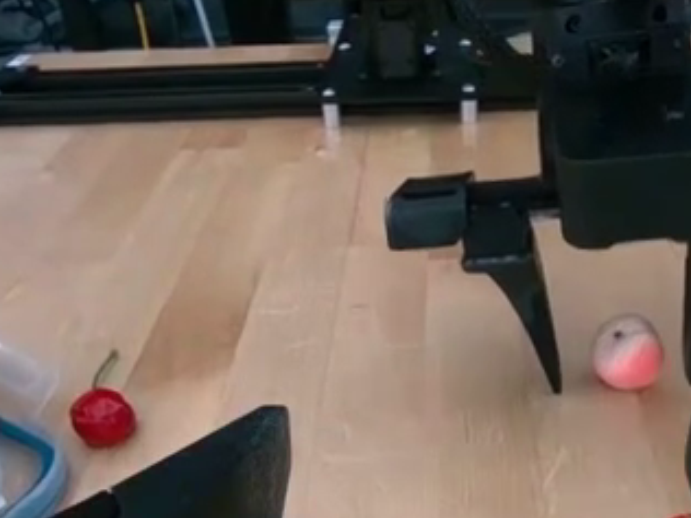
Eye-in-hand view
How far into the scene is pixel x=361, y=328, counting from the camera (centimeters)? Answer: Approximately 35.8 centimeters.
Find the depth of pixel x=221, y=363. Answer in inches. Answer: Depth: 13.7 inches.
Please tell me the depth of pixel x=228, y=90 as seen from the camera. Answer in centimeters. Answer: I'd say 60.7 centimeters.
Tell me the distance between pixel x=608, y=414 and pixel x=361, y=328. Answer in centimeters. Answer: They're about 12.8 centimeters apart.
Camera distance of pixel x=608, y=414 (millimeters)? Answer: Close to 292 millimeters.
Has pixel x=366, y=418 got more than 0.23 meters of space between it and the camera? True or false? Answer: true
